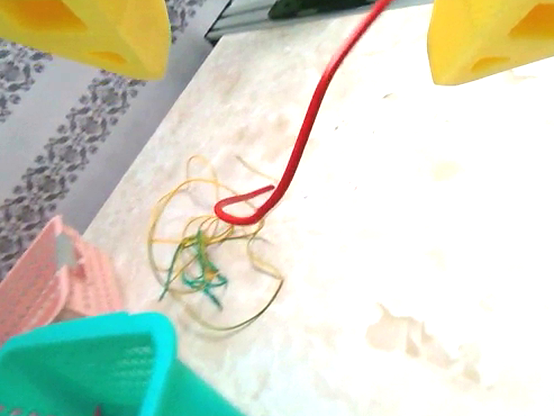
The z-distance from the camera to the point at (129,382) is 32.4 centimeters.
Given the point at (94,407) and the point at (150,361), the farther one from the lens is the point at (94,407).
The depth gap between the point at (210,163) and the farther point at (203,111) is 9.9 centimeters.
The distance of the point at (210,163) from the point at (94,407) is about 28.6 centimeters.
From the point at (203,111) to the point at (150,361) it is 43.4 centimeters.
